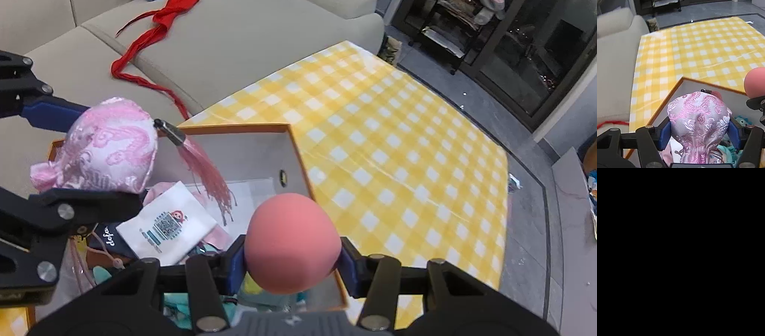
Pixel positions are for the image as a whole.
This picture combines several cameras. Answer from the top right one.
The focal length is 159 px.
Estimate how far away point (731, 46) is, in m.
0.64
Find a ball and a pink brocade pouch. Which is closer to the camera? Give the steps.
Ball: at (762, 81), depth ~ 18.5 cm
Pink brocade pouch: at (699, 121), depth ~ 11.9 cm
Comparison: 11.9 < 18.5
Closer: pink brocade pouch
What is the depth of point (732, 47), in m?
0.64
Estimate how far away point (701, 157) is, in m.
0.11
